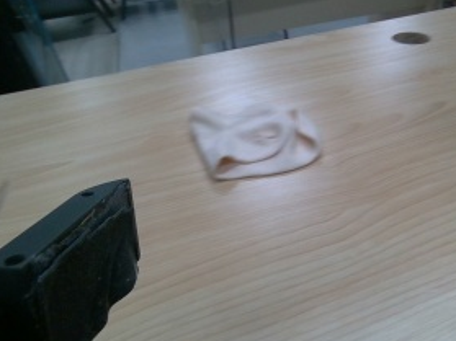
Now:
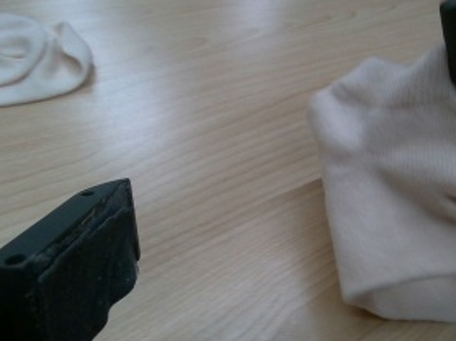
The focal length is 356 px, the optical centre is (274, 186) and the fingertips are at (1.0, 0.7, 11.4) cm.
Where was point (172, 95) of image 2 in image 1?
[385, 166]
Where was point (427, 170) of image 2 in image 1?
out of view
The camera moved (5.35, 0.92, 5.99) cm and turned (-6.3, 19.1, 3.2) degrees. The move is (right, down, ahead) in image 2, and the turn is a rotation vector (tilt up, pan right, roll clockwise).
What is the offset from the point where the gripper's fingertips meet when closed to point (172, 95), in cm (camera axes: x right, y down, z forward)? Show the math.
In image 1: (385, 166)
Lens distortion: small
Corrected for the turn = (385, 166) rotated by (6.3, -19.1, -3.2) degrees = (261, 125)
Disparity in x = 261 - 172 = 89 px
Pixels from centre = 261 - 274 = -13 px
Depth = (focal length × move right - pixels from centre × move ahead) / disparity = (356 × 5.35 - (-13) × 5.99) / 89 = (1904.6 - (-77.87)) / 89 = 1982.47 / 89 = 22.3 cm
Right of the camera = (x - centre x) × depth / focal length = (172 - 274) × 22.3 / 356 = -6.4 cm
Down from the camera = (y - centre y) × depth / focal length = (95 - 186) × 22.3 / 356 = -5.7 cm
From the fingertips = (right, down, depth) - fingertips = (-6.4, -5.7, 22.3) - (1.0, 0.7, 11.4) = (-7.4, -6.4, 10.9) cm
Is that point where the fingertips would close? no
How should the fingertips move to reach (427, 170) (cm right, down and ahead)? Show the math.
In image 1: out of view, so can't triangulate
Estimated depth ≈ 12.1 cm
Right of the camera = (x - centre x) × depth / focal length = (427 - 274) × 12.1 / 356 = 5.2 cm
Down from the camera = (y - centre y) × depth / focal length = (170 - 186) × 12.1 / 356 = -0.5 cm
From the fingertips = (right, down, depth) - fingertips = (5.2, -0.5, 12.1) - (1.0, 0.7, 11.4) = (4.2, -1.2, 0.7) cm
Is that point where the fingertips would close? maybe
